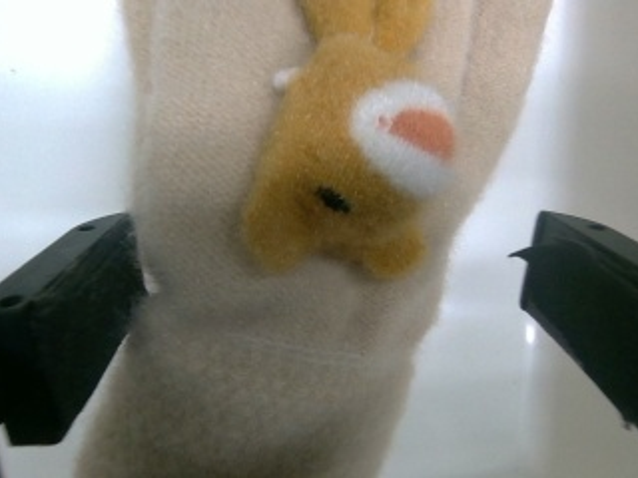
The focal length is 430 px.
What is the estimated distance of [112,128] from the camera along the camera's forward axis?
0.115 metres

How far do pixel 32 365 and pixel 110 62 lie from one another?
0.278 feet

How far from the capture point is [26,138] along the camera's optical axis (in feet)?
0.363

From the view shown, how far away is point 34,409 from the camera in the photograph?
0.062 meters

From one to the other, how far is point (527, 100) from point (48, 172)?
0.480 feet

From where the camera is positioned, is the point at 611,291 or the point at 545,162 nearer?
the point at 611,291

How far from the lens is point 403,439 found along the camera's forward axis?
15.4 centimetres

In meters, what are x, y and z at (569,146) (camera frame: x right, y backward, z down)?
(0.085, -0.149, -0.031)

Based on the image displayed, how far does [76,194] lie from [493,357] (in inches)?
5.72

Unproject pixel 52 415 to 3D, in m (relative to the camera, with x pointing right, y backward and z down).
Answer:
(-0.039, -0.062, 0.026)

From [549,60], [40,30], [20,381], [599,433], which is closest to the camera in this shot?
[20,381]

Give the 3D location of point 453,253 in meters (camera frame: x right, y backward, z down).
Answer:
(0.045, -0.147, 0.005)

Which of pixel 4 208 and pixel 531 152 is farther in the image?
pixel 531 152

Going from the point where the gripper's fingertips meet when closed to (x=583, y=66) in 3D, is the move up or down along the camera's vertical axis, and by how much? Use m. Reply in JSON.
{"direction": "up", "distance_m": 0.059}

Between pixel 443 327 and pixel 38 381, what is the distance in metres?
0.123

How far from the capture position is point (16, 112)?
0.109 meters

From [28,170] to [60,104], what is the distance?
0.020 m

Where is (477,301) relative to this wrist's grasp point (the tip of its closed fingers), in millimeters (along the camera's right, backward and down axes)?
(49, -40, 20)

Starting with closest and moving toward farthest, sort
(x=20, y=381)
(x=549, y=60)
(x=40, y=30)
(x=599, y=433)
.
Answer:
(x=20, y=381) → (x=40, y=30) → (x=549, y=60) → (x=599, y=433)

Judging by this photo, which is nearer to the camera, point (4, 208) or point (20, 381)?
point (20, 381)

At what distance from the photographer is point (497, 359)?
157mm

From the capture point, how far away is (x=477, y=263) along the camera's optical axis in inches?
5.88

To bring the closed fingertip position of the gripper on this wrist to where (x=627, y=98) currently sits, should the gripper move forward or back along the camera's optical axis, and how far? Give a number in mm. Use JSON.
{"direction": "forward", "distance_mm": 39}

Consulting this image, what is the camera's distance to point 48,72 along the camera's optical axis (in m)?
0.109

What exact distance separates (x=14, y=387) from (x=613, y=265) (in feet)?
0.315

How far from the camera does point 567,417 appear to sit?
0.166 metres

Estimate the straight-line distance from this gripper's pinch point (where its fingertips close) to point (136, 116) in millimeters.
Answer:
66
